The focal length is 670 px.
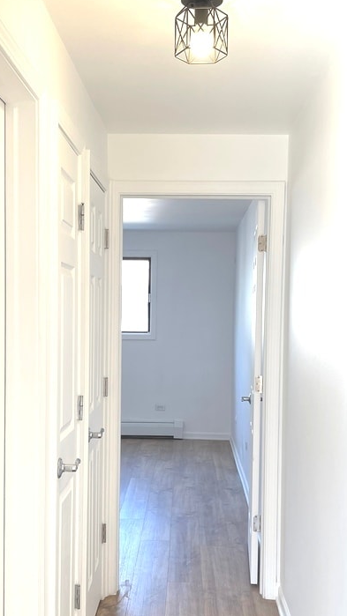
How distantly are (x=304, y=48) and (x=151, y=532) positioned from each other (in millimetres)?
3169

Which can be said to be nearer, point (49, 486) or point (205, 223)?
point (49, 486)

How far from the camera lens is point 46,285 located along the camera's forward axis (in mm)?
1961

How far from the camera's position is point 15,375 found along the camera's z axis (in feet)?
6.12

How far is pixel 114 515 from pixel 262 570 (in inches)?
31.5

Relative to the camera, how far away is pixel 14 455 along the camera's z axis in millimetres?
1864

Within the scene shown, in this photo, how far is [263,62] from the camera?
7.75 feet

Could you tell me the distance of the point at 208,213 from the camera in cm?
630

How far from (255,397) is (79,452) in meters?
1.18

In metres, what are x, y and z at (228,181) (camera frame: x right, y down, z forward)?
(0.26, -0.60, 3.28)

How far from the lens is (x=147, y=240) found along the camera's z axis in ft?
25.3

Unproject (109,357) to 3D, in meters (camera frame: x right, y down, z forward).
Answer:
(-0.32, 0.24, 3.30)

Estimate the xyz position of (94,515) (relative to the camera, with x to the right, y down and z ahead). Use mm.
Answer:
(-362, 950, 3010)

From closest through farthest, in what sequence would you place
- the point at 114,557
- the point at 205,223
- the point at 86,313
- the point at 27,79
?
the point at 27,79, the point at 86,313, the point at 114,557, the point at 205,223

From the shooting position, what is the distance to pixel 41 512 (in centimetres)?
193

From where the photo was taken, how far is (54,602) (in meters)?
2.02

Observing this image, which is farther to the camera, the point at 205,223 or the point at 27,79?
the point at 205,223

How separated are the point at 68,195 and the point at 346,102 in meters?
0.95

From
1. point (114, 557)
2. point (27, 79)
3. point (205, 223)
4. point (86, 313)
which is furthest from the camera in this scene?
point (205, 223)

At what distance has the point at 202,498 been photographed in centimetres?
518

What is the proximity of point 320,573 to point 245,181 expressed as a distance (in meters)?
1.85

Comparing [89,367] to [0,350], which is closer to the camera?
[0,350]

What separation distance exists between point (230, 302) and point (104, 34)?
18.5 feet
